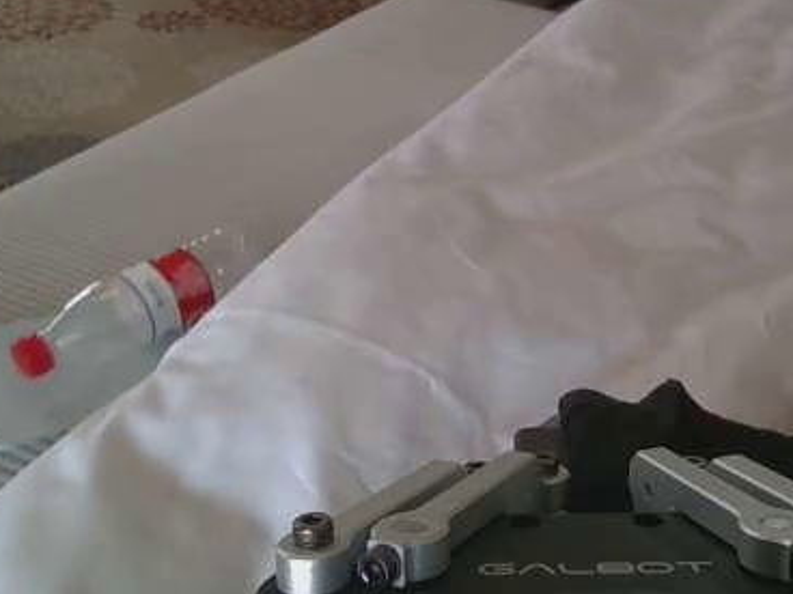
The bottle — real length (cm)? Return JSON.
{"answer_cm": 20}
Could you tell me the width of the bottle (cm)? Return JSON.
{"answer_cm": 6}
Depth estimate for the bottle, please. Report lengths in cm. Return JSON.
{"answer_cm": 67}
